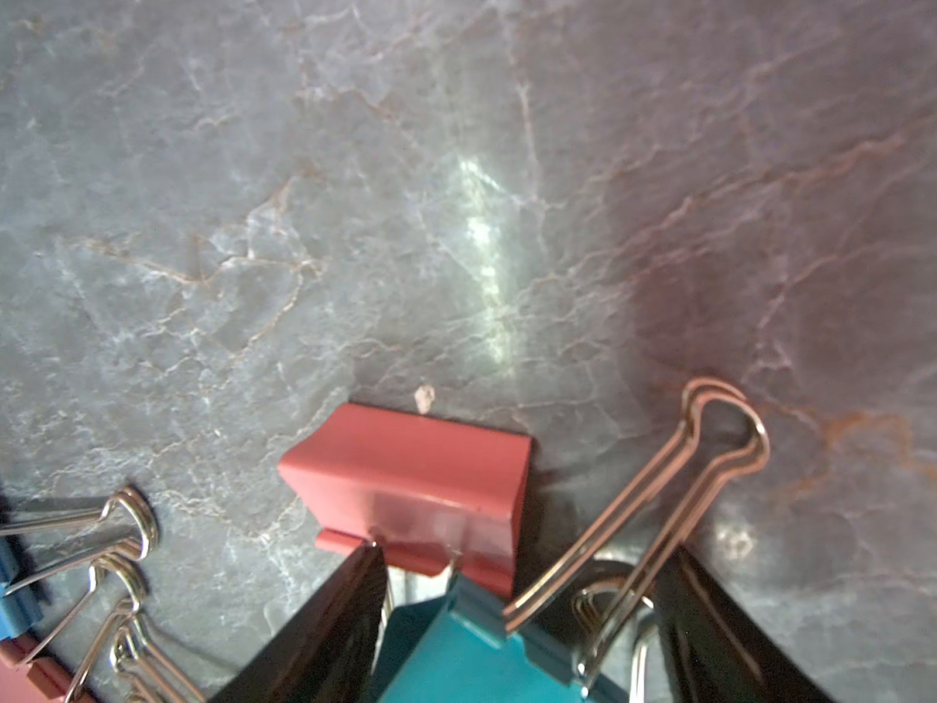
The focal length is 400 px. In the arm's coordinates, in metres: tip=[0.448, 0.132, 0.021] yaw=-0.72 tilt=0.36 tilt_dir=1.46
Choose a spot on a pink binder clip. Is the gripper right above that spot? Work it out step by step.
Pink binder clip: pixel (411, 481)
Spot straight below the gripper: (514, 572)
Offset right in the image ≈ -0.020 m
Offset up in the image ≈ 0.027 m
Image right, in the arm's axes = (cos(yaw), sin(yaw)) = (cos(-0.72), sin(-0.72)) = (0.752, -0.659)
Image up, in the arm's axes = (-sin(yaw), cos(yaw)) = (0.659, 0.752)
Move = offset right × image right + offset up × image up = -0.020 × (0.752, -0.659) + 0.027 × (0.659, 0.752) = (0.003, 0.033) m
Goal = tip + move = (0.448, 0.132) + (0.003, 0.033) = (0.451, 0.165) m
Distance to move = √(0.003² + 0.033²) = 0.033 m
Lined up (within 0.02 m)? 0.033 ≥ 0.02, so no
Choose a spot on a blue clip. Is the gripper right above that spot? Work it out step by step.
Blue clip: pixel (467, 660)
Spot straight below the gripper: (514, 572)
Offset right in the image ≈ -0.007 m
Offset up in the image ≈ -0.006 m
Image right, in the arm's axes = (cos(yaw), sin(yaw)) = (cos(-0.72), sin(-0.72)) = (0.752, -0.659)
Image up, in the arm's axes = (-sin(yaw), cos(yaw)) = (0.659, 0.752)
Move = offset right × image right + offset up × image up = -0.007 × (0.752, -0.659) + (-0.006) × (0.659, 0.752) = (-0.009, 0.000) m
Goal = tip + move = (0.448, 0.132) + (-0.009, 0.000) = (0.439, 0.132) m
Distance to move = √((-0.009)² + 0.000²) = 0.009 m
Lined up (within 0.02 m)? 0.009 < 0.02, so yes
